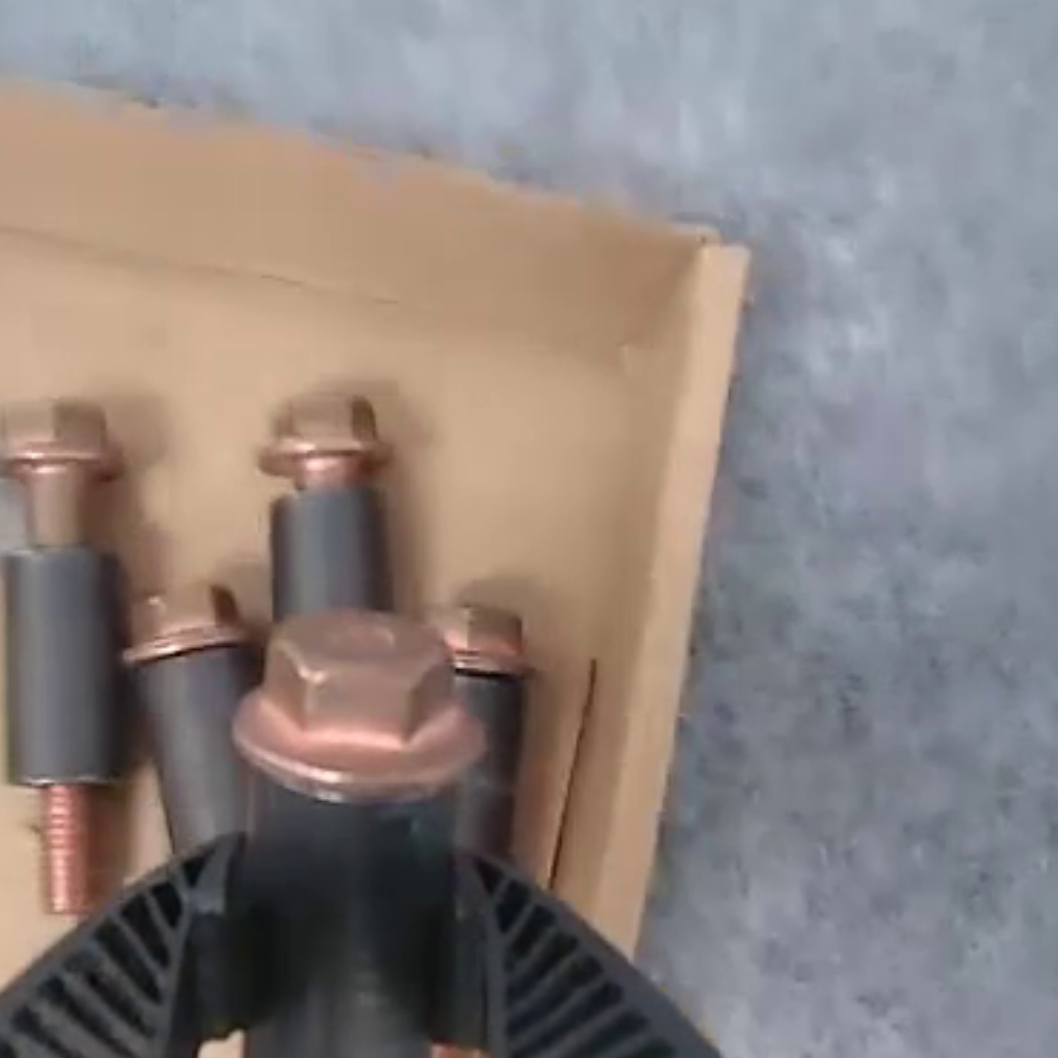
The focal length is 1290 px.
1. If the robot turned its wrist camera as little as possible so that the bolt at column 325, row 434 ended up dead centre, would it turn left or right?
left
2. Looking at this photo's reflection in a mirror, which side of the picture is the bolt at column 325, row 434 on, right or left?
right
